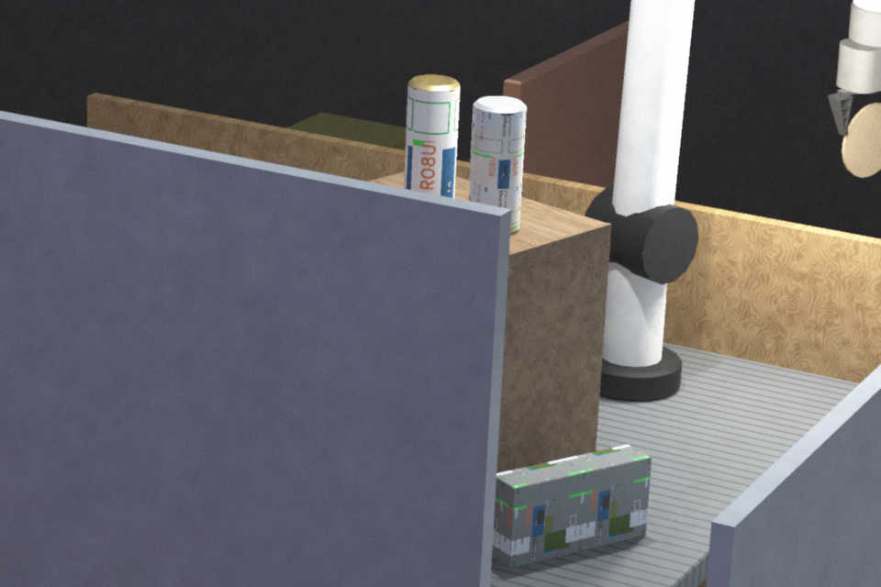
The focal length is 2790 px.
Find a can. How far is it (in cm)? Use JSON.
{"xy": [497, 154], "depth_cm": 278.5}
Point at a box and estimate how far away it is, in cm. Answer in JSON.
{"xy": [570, 505], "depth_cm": 277.3}
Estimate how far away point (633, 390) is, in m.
3.192
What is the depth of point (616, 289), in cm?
318.9
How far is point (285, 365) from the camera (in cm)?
228.9
